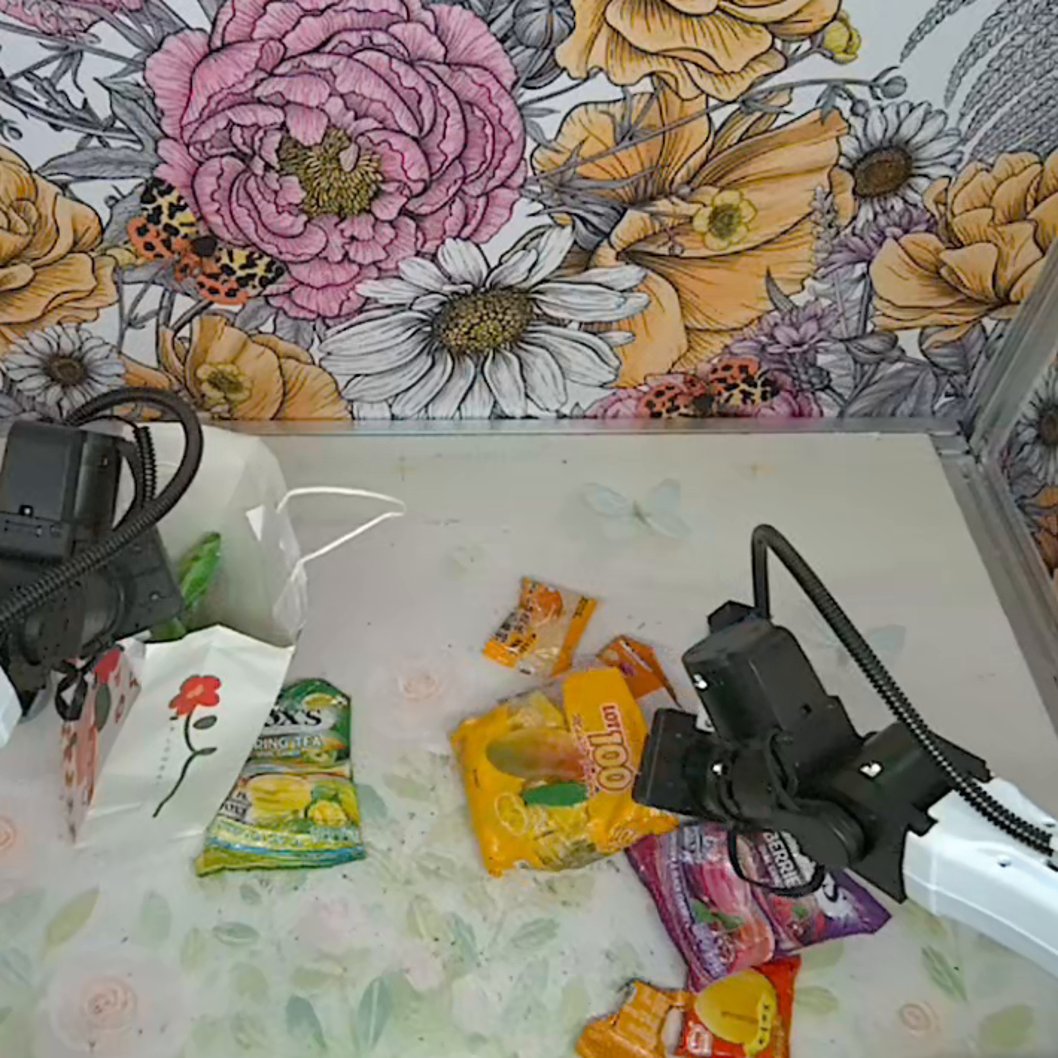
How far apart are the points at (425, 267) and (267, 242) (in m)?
0.15
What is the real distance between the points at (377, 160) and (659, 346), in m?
0.37
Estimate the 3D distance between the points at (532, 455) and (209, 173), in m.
0.45
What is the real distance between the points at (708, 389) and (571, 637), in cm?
37.3
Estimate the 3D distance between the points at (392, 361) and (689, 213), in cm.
33.3
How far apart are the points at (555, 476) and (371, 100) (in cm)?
43.3
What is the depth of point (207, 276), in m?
1.12
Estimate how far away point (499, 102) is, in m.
0.99
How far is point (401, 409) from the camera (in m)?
1.26
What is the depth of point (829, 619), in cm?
58.5
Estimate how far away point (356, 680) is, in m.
1.02
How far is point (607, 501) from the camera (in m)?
1.17
